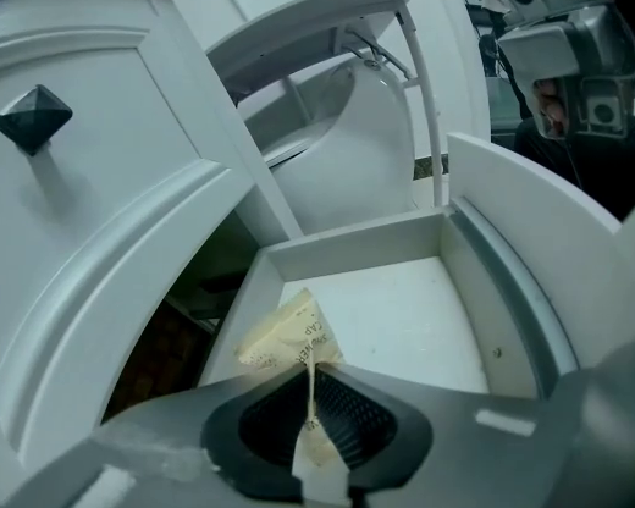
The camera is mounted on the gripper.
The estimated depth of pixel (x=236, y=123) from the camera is 7 inches.
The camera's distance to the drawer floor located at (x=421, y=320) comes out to 6 inches.
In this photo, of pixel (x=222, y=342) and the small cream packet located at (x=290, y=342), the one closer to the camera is the small cream packet located at (x=290, y=342).
